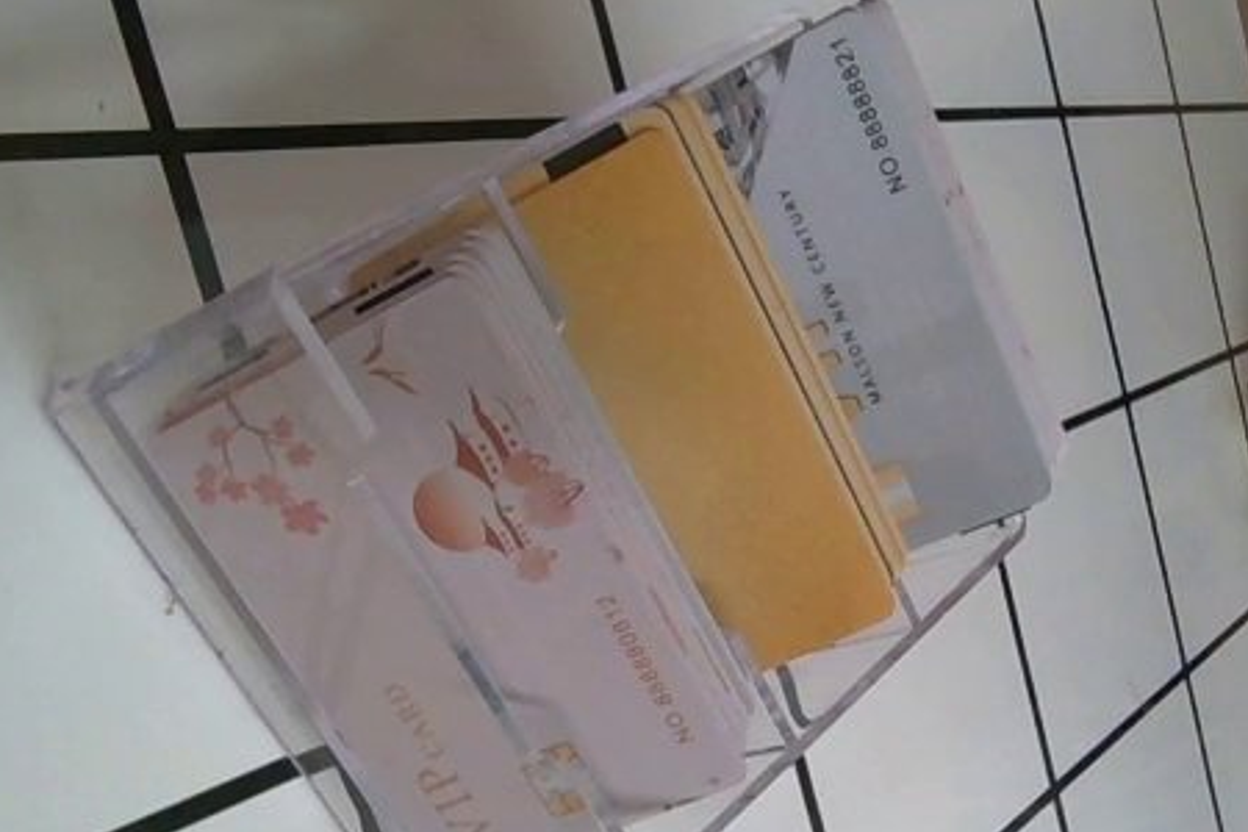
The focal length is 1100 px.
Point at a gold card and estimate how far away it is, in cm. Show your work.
Location: (708, 389)
Endpoints: (585, 161), (823, 647)
Size in pixels = √((823 − 585)² + (647 − 161)²) = 541 px
True size ≈ 8.4 cm
Distance = focal length × true size ÷ size in pixels = 1100 × 8.4 ÷ 541 = 17.1 cm
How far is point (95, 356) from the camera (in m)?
0.161
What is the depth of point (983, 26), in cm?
34.0
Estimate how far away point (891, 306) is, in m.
0.177
